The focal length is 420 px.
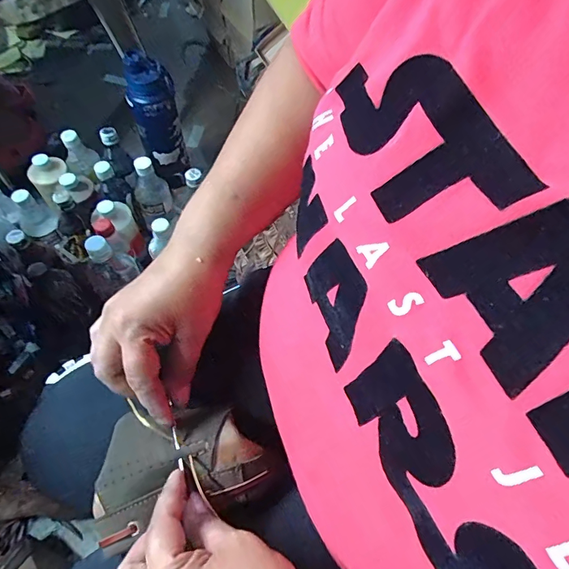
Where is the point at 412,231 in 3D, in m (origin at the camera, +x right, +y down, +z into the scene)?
(0.050, -0.021, 0.162)

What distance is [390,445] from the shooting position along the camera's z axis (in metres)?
0.17

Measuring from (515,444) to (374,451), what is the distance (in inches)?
2.65

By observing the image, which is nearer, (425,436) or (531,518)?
(531,518)

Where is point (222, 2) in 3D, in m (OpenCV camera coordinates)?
(-0.159, -0.718, 1.063)

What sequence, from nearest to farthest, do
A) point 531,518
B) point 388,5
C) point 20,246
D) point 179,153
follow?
point 531,518 → point 388,5 → point 20,246 → point 179,153

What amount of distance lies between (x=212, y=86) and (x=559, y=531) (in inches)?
47.89

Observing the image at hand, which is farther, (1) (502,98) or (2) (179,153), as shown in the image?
(2) (179,153)

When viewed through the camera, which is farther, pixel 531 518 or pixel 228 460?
pixel 228 460

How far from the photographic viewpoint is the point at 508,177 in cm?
14.8

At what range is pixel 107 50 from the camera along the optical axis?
1.27m

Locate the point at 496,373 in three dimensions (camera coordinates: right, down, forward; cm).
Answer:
(6.9, 2.9, 13.6)

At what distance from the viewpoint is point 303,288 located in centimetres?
23.6

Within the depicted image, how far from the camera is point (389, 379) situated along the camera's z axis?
0.17m

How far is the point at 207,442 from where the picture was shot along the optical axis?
0.30 m

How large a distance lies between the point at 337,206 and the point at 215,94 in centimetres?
108.1

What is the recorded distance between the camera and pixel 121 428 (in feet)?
1.01

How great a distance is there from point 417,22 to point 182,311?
0.703 ft

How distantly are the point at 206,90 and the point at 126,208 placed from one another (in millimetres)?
514

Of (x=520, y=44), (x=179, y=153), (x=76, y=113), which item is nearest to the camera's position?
(x=520, y=44)

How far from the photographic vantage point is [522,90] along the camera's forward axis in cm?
14.7

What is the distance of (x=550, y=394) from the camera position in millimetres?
125

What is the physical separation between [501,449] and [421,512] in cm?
4.8
